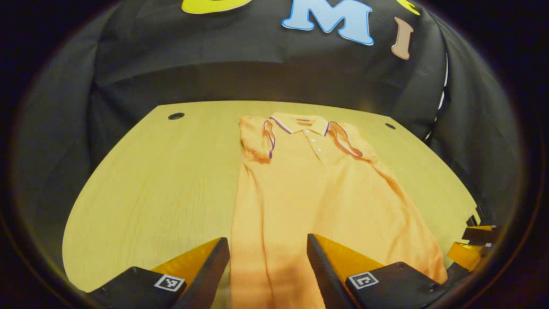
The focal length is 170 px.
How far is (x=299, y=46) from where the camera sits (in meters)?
0.511

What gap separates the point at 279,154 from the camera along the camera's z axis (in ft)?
1.180

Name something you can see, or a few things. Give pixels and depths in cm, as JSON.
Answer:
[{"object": "orange shirt", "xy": [310, 204], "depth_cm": 25.0}]

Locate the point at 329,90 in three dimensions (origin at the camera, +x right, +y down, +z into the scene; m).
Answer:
(0.236, -0.313, 0.654)

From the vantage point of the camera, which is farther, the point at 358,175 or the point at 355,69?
the point at 355,69

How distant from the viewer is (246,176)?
0.290 metres

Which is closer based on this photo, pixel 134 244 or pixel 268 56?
pixel 134 244

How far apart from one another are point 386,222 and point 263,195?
21.9 cm

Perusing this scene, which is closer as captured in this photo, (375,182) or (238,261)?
(238,261)

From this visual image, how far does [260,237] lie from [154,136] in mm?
405

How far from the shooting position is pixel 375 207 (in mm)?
248

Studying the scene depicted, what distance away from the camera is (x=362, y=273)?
0.062 m

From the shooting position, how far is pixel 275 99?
0.660m

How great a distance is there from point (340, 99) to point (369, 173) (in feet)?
1.631

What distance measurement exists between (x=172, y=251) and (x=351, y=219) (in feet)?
0.863

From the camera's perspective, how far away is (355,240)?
19.4cm

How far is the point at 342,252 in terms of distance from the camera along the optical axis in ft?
0.321

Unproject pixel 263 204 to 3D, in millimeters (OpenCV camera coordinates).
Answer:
(-15, 83, 239)
